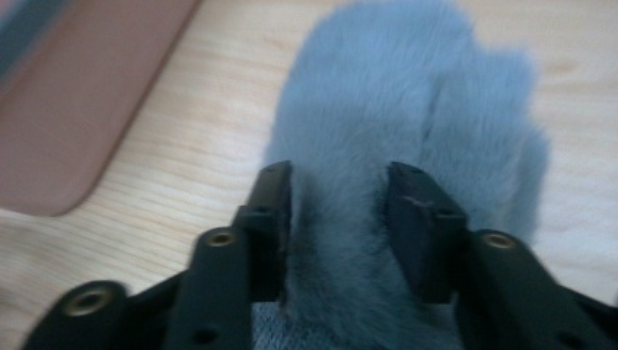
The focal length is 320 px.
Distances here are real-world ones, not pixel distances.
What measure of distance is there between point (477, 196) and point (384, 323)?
0.060 meters

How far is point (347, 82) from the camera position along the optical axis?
0.166 metres

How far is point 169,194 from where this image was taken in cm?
18.8

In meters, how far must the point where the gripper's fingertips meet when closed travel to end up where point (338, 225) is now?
0.014

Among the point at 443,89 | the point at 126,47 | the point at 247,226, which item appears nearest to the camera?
the point at 247,226

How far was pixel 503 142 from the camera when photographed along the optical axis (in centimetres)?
13.0

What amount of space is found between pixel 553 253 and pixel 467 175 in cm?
5.5

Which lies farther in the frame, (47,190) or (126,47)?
(126,47)

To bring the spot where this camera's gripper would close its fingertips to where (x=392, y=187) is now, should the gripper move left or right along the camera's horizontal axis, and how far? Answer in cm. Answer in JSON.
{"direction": "right", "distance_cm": 2.0}

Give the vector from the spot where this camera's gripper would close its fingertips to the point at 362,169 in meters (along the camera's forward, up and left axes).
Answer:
(0.021, 0.009, -0.014)

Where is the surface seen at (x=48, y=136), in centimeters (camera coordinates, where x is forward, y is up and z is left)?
(16.6, 2.0, 13.7)

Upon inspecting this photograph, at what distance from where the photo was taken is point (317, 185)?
0.436 ft

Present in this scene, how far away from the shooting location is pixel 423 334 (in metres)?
0.093

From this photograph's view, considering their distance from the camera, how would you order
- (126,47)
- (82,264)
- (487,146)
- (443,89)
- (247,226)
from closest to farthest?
1. (247,226)
2. (487,146)
3. (443,89)
4. (82,264)
5. (126,47)

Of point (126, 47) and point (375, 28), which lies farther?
point (126, 47)

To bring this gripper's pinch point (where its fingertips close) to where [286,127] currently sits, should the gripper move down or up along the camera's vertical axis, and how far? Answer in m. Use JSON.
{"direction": "up", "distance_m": 0.030}

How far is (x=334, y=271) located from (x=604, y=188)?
133 millimetres

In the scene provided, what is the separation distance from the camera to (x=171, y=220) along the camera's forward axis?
180 millimetres

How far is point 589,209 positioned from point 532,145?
3.6cm

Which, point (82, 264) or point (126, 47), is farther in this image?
point (126, 47)

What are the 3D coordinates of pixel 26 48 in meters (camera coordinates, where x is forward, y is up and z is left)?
(0.147, 0.058, 0.131)

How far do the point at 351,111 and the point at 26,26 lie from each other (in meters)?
0.156

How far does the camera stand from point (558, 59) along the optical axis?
177 millimetres

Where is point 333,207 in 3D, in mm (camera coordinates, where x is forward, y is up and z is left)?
(124, -13, -10)

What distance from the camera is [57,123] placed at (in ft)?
0.555

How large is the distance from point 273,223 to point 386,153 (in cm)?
8.2

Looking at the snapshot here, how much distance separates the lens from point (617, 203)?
13.9cm
